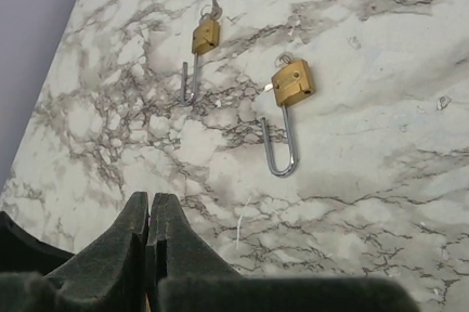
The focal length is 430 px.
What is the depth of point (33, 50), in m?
0.758
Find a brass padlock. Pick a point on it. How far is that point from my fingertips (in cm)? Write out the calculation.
Where the fingertips would meet: at (153, 200), depth ≈ 14.9 cm
Brass padlock: at (292, 83), depth ≈ 31.2 cm
Ahead = object depth − fingertip depth = 31.2 − 14.9 = 16.3 cm
Right of the fingertips ≈ 9.5 cm
Down from the fingertips ≈ -6.5 cm
Total distance = √(ahead² + right² + down²) = √(16.3² + 9.5² + (-6.5)²) = 20.0 cm
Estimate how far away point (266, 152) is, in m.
0.322
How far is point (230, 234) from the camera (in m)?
0.328
